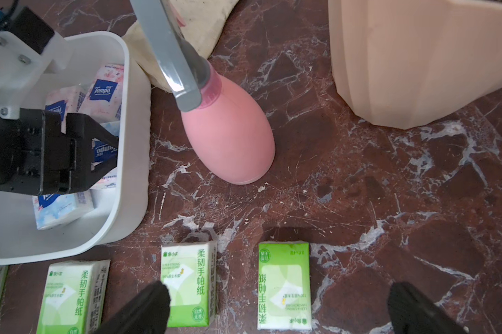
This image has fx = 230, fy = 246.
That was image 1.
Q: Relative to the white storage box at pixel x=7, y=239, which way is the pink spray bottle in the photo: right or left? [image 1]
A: right
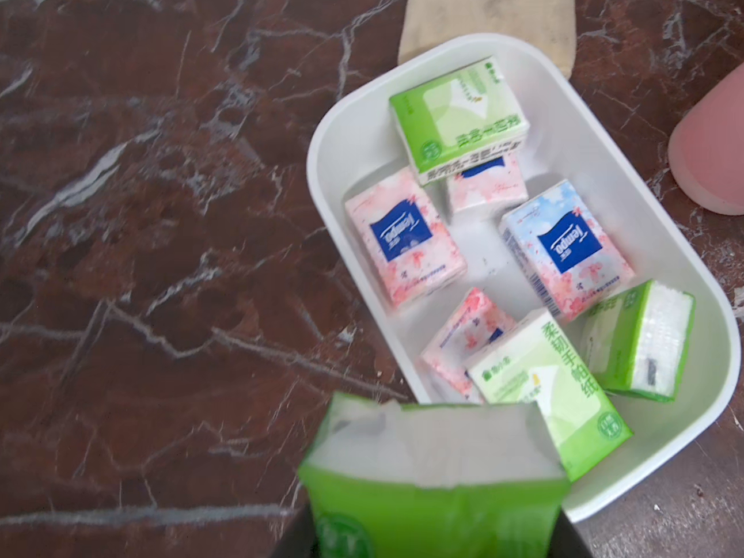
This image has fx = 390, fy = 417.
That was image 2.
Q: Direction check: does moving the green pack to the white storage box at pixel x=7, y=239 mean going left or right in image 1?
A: left
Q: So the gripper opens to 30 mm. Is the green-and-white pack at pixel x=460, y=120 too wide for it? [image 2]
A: Yes
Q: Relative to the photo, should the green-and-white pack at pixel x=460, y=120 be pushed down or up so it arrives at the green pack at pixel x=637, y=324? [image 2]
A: down
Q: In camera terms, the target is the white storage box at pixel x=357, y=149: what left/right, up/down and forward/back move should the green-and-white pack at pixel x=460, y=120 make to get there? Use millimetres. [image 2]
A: 68 to the left / 8 down / 29 forward
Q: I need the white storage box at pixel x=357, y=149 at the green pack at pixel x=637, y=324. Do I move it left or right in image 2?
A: right
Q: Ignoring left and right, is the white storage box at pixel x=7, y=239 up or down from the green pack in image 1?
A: up
